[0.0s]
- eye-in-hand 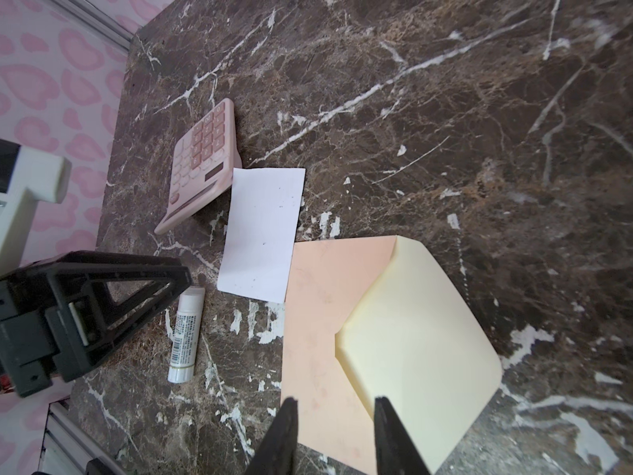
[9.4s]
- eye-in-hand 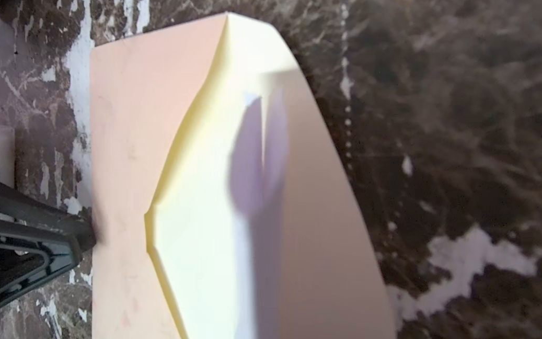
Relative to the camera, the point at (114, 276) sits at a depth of 0.182 m.
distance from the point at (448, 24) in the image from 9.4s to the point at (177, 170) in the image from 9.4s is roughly 0.105 m
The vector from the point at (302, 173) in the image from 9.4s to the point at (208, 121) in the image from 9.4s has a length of 0.045 m.
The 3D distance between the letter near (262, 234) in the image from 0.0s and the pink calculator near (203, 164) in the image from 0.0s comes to 0.122 m.
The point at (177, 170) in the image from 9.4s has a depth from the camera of 0.143 m.
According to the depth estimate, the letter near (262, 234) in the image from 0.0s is 0.277 m from the camera.
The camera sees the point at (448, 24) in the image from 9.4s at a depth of 0.082 m.
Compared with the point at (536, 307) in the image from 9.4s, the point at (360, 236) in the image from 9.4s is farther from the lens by 0.022 m.
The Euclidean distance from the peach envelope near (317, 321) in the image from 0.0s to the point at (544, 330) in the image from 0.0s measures 0.158 m.
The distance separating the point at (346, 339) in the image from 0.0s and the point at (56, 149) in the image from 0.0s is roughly 0.679 m.
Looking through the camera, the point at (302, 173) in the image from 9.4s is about 0.104 m away.
